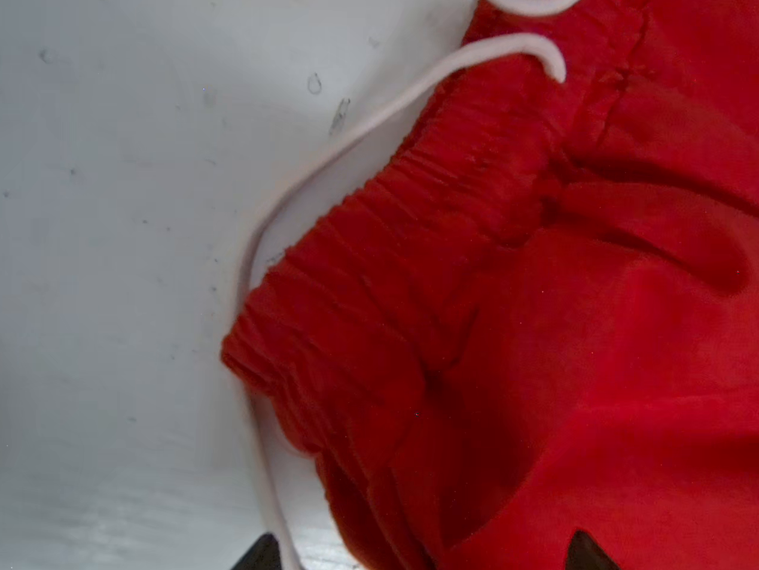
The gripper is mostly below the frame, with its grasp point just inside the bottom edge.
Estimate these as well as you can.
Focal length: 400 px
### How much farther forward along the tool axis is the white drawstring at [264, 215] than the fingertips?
5.5 cm.

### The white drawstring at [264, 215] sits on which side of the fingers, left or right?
Left.

